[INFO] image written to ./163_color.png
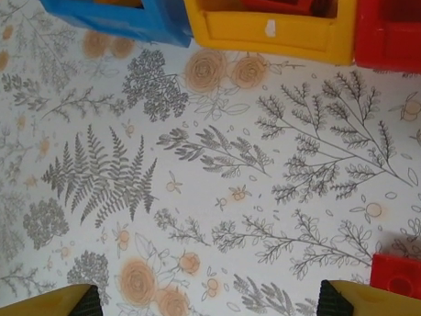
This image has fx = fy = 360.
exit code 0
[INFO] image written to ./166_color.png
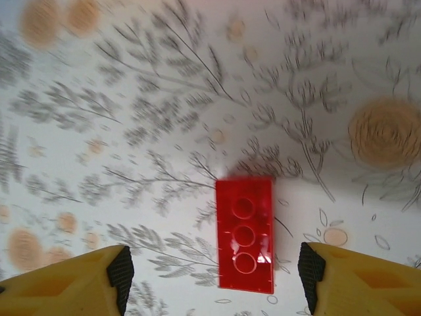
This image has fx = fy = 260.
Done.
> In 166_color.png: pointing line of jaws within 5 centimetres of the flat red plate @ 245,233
Yes.
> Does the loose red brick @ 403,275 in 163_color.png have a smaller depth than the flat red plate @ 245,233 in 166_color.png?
No.
